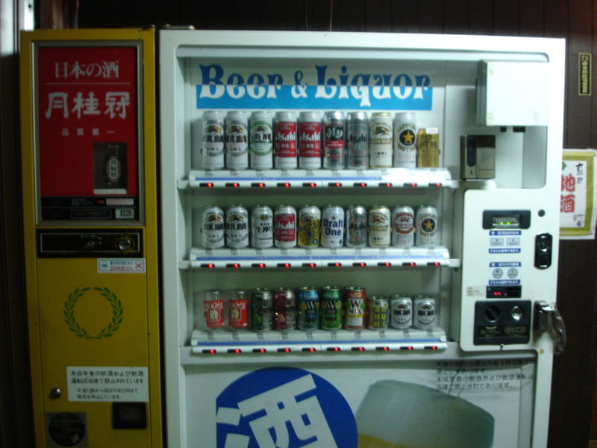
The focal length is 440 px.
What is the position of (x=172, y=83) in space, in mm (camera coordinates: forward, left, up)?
(1902, 543, 608)

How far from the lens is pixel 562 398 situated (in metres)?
2.86

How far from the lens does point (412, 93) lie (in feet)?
7.15

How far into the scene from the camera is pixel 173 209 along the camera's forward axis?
6.31ft

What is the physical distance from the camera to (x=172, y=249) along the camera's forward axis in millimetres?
1935

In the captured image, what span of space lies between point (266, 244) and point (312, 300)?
0.35 metres

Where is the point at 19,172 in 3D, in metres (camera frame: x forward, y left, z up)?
(2.06, 1.31, 0.24)

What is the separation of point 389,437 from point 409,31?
89.4 inches

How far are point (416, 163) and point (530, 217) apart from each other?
1.87 feet

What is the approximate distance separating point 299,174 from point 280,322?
27.6 inches

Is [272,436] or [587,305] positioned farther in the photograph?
[587,305]

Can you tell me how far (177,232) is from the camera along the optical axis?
6.50ft

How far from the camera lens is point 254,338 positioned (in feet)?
6.78

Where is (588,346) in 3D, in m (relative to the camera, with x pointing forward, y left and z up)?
(2.84, -1.87, -0.79)

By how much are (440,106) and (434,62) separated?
211 millimetres

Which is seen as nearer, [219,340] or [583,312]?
[219,340]

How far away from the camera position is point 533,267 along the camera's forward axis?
6.67 feet

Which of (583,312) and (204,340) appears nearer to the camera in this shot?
(204,340)

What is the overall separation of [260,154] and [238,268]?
541mm

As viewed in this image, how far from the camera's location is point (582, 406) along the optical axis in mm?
2883

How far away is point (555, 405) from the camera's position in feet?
9.39
